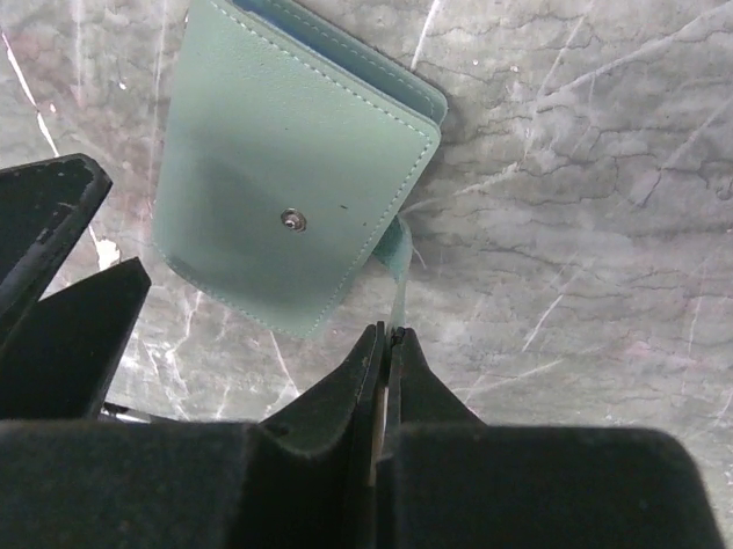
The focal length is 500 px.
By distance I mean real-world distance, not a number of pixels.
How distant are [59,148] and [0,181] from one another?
9.1 centimetres

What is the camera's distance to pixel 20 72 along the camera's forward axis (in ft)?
0.617

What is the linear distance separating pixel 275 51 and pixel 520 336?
0.413 feet

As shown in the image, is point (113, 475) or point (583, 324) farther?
point (583, 324)

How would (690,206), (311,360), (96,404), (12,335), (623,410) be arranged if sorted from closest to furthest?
1. (12,335)
2. (690,206)
3. (96,404)
4. (623,410)
5. (311,360)

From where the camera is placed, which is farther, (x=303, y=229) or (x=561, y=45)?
(x=303, y=229)

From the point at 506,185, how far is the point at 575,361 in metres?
0.077

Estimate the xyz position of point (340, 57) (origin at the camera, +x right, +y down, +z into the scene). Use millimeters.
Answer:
(-7, -60, 139)

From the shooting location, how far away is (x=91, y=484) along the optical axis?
0.032 metres

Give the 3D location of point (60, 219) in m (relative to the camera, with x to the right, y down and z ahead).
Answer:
(-0.070, -0.013, 0.121)

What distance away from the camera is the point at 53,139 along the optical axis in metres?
0.203

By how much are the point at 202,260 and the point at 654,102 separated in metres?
0.154

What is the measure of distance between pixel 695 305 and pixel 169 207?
0.584ft

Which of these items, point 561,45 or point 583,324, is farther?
point 583,324

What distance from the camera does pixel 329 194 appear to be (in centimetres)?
15.3

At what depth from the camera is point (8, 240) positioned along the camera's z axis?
117 millimetres

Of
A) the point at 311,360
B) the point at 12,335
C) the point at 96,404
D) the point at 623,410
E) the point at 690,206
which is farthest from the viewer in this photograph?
the point at 311,360

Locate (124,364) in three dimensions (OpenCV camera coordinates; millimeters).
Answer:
(-135, 50, 294)

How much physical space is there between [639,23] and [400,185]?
7.2 centimetres

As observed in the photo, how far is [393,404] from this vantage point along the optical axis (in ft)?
0.281

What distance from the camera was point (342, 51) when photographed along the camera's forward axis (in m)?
0.140

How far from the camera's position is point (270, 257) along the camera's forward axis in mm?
176

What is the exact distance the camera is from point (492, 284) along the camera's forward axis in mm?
174
